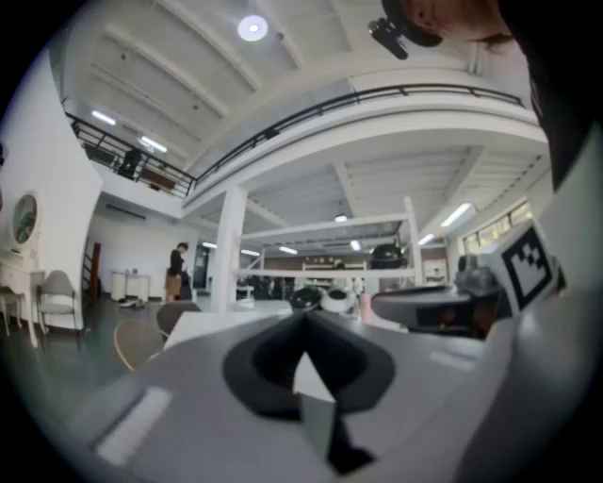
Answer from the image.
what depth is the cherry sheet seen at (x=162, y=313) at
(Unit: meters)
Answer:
Cherry sheet not found.
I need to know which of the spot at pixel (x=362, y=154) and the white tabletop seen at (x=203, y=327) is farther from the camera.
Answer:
spot at pixel (x=362, y=154)
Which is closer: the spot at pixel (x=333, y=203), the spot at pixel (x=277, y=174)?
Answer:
spot at pixel (x=277, y=174)
